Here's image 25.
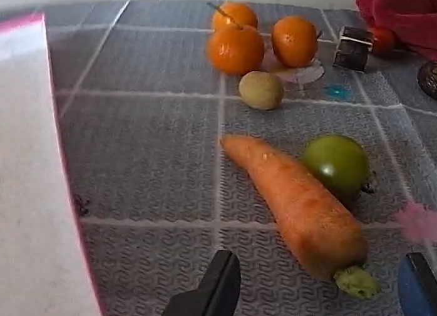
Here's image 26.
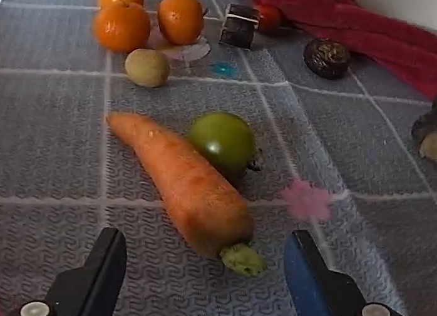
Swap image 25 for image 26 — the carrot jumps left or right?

Left.

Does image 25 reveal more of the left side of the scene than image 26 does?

Yes.

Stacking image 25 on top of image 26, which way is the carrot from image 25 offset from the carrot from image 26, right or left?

Right.

